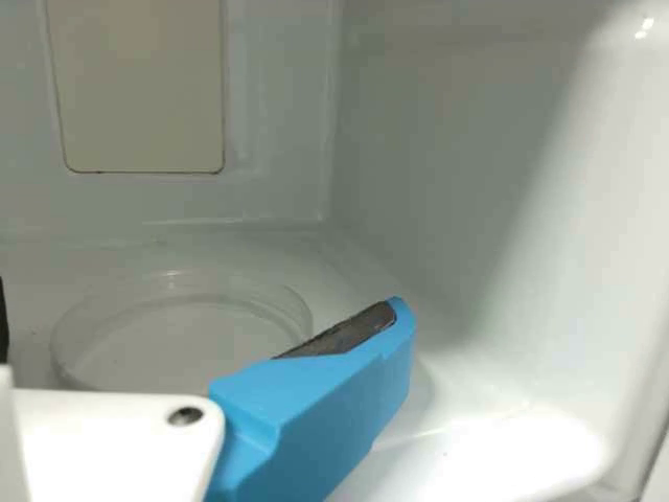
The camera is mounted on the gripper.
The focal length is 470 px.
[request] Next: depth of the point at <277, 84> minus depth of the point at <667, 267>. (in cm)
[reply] by 19.5 centimetres
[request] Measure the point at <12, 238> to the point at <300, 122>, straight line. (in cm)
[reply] 20.7 centimetres or so.
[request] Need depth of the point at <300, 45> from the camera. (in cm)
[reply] Roughly 32.0 centimetres.
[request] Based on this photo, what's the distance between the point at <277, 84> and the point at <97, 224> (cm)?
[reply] Somewhere around 15.8 centimetres.
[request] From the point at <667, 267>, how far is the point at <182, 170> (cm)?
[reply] Roughly 28.9 centimetres.
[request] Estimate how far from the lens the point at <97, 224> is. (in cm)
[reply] Looks like 33.0 centimetres.
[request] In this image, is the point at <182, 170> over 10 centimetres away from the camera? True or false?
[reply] True
